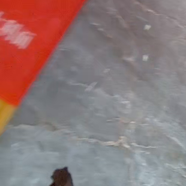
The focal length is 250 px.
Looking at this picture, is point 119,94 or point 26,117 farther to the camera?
point 119,94

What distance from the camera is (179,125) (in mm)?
253

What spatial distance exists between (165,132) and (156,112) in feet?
0.07

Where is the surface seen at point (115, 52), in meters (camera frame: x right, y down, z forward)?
(0.020, -0.034, 0.231)

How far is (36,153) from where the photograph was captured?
0.695 ft

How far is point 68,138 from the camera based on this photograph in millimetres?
219

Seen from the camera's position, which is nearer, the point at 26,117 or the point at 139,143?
the point at 26,117

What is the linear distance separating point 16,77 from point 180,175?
17.1 centimetres

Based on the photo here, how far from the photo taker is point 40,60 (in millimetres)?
187

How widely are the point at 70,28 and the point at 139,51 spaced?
6.5cm

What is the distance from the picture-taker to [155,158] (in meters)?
0.24

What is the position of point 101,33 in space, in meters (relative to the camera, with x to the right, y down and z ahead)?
(0.007, -0.049, 0.227)

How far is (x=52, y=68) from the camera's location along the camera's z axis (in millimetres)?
215

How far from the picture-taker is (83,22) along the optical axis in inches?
8.73

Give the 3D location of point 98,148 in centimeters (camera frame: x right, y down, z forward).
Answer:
(0.7, 4.1, 22.6)

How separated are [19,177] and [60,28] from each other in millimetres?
99

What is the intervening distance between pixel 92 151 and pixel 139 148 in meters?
0.04

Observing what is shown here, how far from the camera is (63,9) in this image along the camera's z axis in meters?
0.19

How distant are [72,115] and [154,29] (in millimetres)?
107

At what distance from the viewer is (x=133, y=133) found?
0.24m
